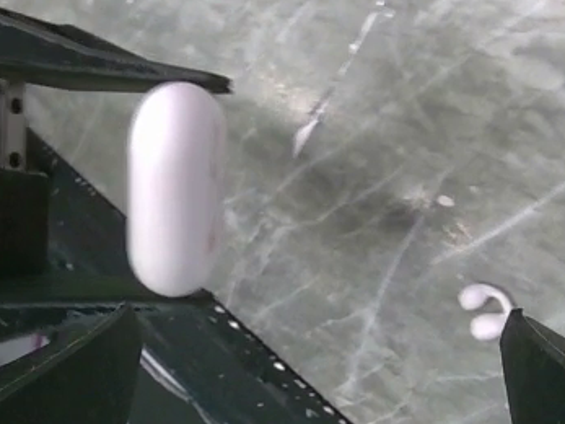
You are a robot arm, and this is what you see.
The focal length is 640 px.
Question: Could you estimate how far the spot at 443,322 is from the camera (centimetres)? Leave out the unit.
Answer: 31.9

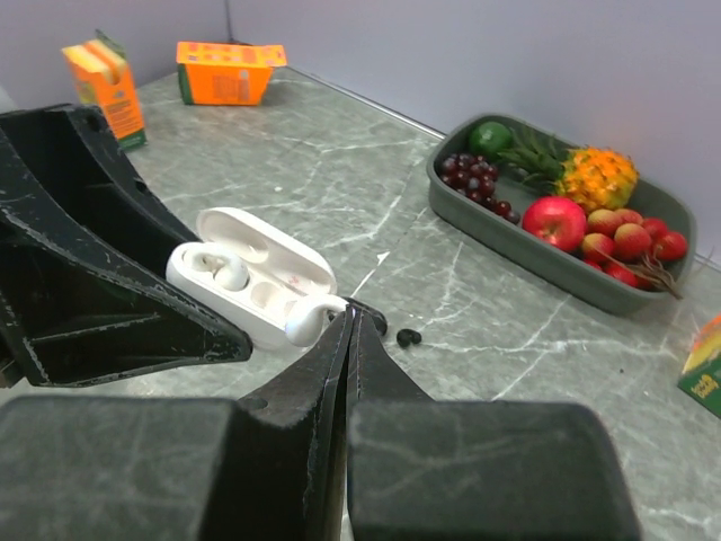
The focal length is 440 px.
Question: Could you estimate how far the spot at 230,69 is from the camera (centimetres)? Leave out the unit.
Answer: 67.4

